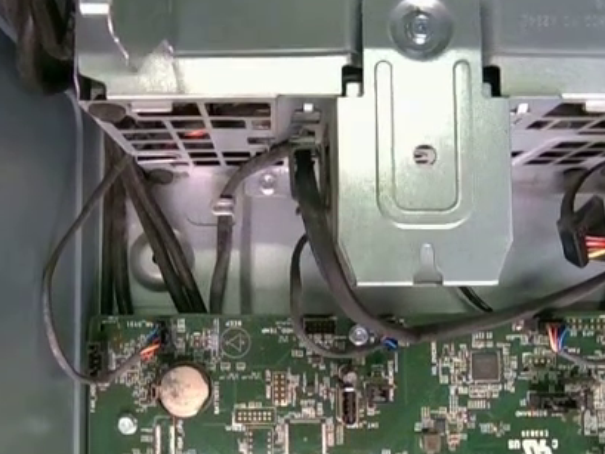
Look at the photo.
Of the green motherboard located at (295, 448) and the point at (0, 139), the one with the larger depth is the green motherboard located at (295, 448).
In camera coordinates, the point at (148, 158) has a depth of 236 millimeters.
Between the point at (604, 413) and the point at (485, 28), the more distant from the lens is the point at (604, 413).
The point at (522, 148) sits 228 millimeters from the camera.
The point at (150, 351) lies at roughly 213 millimeters from the camera.
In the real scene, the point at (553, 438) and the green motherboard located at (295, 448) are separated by 106 millimeters, point to point.
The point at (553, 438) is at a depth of 237 millimeters.
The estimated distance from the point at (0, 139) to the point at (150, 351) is 90 millimeters.
